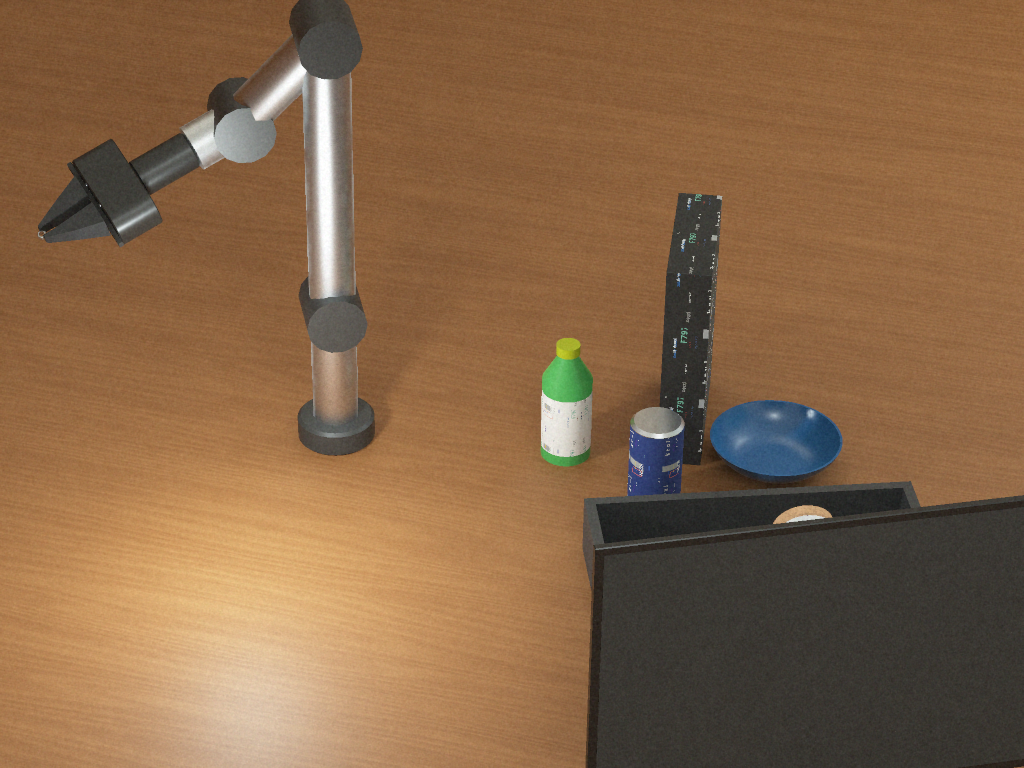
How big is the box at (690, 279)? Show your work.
Actual size ≈ 28.5 cm
Opposite edges: (682, 417), (696, 194)
Size in the image = √((696 − 682)² + (417 − 194)²) = 223 px
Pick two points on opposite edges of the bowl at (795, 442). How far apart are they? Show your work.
Actual size ≈ 16.4 cm
Opposite edges: (712, 442), (842, 442)
Size in the image = 842 − 712 = 130 px
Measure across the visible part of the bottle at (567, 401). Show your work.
Actual size ≈ 6.1 cm
Opposite edges: (542, 401), (591, 402)
Size in the image = √((591 − 542)² + (402 − 401)²) = 49 px
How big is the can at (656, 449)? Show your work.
Actual size ≈ 10.7 cm
Opposite edges: (654, 494), (658, 407)
Size in the image = √((658 − 654)² + (494 − 407)²) = 87 px
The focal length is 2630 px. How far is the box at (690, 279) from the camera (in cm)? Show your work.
Distance = focal length × actual size / size in the image = 2630 × 28.5 / 223 = 336.1 cm
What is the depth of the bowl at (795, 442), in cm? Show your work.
Distance = focal length × actual size / size in the image = 2630 × 16.4 / 130 = 331.8 cm
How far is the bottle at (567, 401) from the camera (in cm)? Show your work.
Distance = focal length × actual size / size in the image = 2630 × 6.1 / 49 = 327.4 cm
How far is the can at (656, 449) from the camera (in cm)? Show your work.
Distance = focal length × actual size / size in the image = 2630 × 10.7 / 87 = 323.5 cm
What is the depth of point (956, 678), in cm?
264.8
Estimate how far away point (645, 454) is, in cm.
320.8
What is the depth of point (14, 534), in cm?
321.1
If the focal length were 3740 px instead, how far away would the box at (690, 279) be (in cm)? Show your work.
Distance = focal length × actual size / size in the image = 3740 × 28.5 / 223 = 478.0 cm
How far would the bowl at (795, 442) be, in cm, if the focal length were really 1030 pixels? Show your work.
Distance = focal length × actual size / size in the image = 1030 × 16.4 / 130 = 129.9 cm
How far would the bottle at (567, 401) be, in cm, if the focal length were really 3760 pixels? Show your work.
Distance = focal length × actual size / size in the image = 3760 × 6.1 / 49 = 468.1 cm
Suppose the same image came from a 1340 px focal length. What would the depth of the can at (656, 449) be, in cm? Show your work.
Distance = focal length × actual size / size in the image = 1340 × 10.7 / 87 = 164.8 cm
